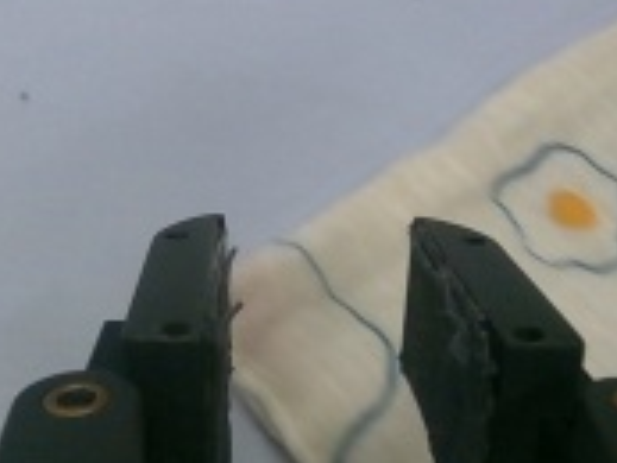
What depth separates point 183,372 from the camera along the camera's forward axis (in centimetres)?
7.8

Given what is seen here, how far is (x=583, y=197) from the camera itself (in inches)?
6.25

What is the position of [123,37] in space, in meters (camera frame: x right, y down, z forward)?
(-0.042, -0.043, 0.177)

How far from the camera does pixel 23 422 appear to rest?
0.227ft

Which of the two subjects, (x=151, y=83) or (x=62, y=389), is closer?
(x=62, y=389)

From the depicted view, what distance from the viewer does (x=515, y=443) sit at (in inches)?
3.15

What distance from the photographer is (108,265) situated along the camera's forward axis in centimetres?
14.2

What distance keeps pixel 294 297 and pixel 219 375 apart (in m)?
0.047

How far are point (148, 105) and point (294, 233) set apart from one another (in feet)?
0.151

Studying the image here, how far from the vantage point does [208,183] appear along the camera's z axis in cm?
15.5

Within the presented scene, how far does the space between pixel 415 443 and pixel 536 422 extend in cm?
4.0

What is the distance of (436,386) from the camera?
0.314 feet

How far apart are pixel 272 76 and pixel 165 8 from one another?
32mm

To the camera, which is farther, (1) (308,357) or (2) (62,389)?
(1) (308,357)

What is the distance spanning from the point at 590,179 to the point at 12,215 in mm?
115

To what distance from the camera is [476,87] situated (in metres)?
0.174

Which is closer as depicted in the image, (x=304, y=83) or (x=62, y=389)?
(x=62, y=389)

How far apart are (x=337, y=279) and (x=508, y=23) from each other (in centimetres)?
8.7

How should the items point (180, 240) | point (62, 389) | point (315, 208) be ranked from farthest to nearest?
1. point (315, 208)
2. point (180, 240)
3. point (62, 389)

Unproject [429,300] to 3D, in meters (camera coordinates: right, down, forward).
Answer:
(0.015, 0.009, 0.101)

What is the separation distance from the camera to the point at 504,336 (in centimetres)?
7.9

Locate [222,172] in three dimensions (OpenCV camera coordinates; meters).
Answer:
(-0.017, -0.012, 0.156)

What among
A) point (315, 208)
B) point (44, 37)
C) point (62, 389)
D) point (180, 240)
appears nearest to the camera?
point (62, 389)
